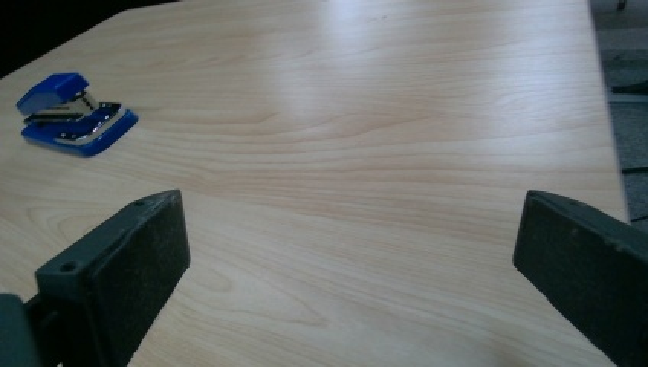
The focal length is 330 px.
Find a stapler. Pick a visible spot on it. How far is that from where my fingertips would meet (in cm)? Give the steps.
Where the fingertips would meet: pixel (349, 208), depth ≈ 11.2 cm
Stapler: pixel (75, 126), depth ≈ 29.3 cm
Ahead = object depth - fingertip depth = 29.3 - 11.2 = 18.1 cm
Right of the fingertips ≈ -22.9 cm
Down from the fingertips ≈ -6.0 cm
Straight-line distance = sqrt(ahead^2 + right^2 + down^2) = sqrt(18.1^2 + (-22.9)^2 + (-6.0)^2) = 29.8 cm
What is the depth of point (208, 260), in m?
0.170
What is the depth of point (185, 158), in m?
0.240
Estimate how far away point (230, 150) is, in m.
0.231
